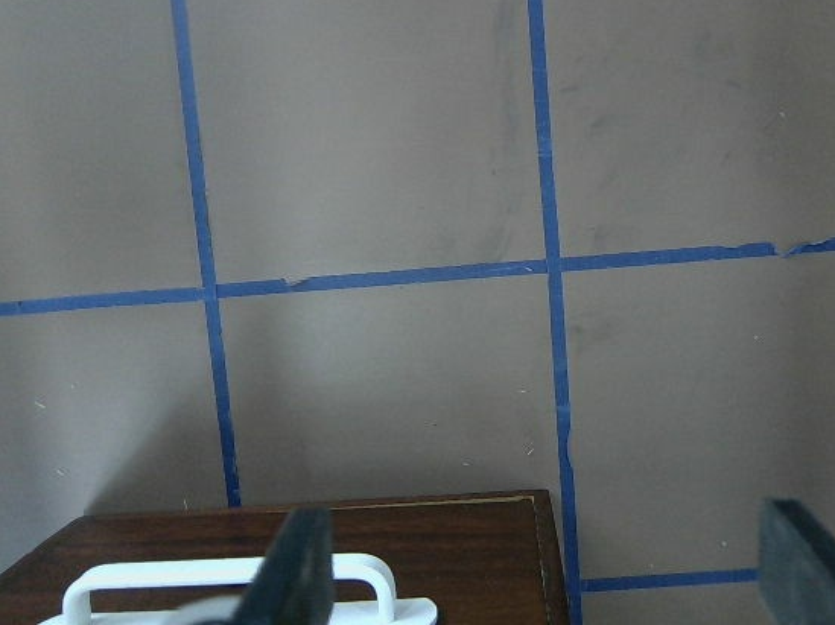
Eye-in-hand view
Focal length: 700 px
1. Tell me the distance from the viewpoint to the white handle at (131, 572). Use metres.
0.360
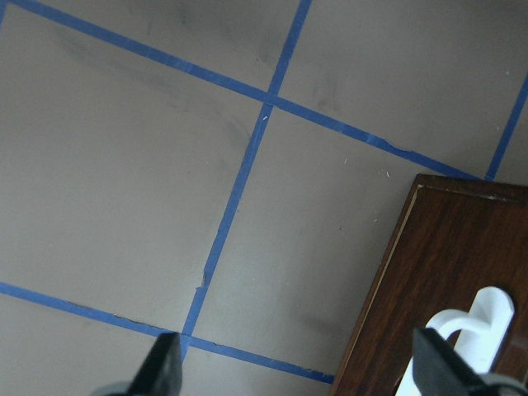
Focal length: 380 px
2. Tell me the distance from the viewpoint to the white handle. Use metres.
0.226
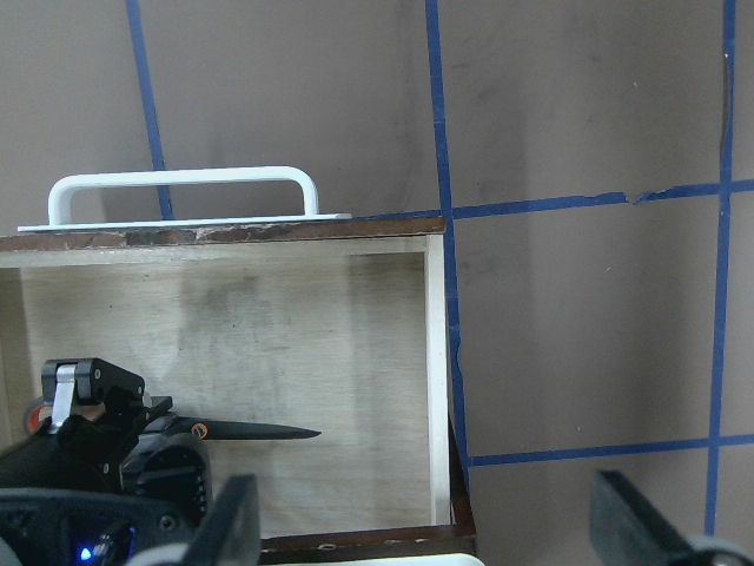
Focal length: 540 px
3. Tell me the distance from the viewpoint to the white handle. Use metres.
0.337
